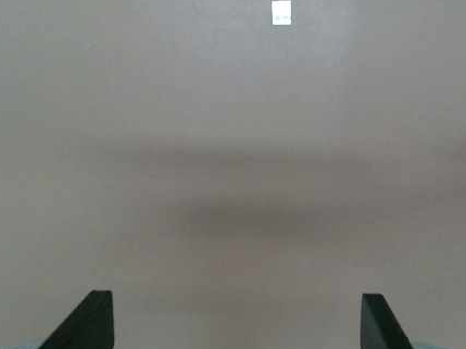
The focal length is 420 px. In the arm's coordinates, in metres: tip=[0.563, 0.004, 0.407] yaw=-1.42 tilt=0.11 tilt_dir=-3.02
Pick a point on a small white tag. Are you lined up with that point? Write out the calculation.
Small white tag: at (279, 7)
Spot straight below the gripper: (258, 126)
Offset right in the image ≈ 0.031 m
Offset up in the image ≈ 0.154 m
Image right, in the arm's axes = (cos(yaw), sin(yaw)) = (cos(-1.42), sin(-1.42)) = (0.150, -0.989)
Image up, in the arm's axes = (-sin(yaw), cos(yaw)) = (0.989, 0.150)
Move = offset right × image right + offset up × image up = 0.031 × (0.150, -0.989) + 0.154 × (0.989, 0.150) = (0.157, -0.008) m
New position = tip + move = (0.563, 0.004) + (0.157, -0.008) = (0.720, -0.004) m
Length of the move = √(0.157² + (-0.008)²) = 0.157 m
Lined up (within 0.02 m)? 0.157 ≥ 0.02, so no
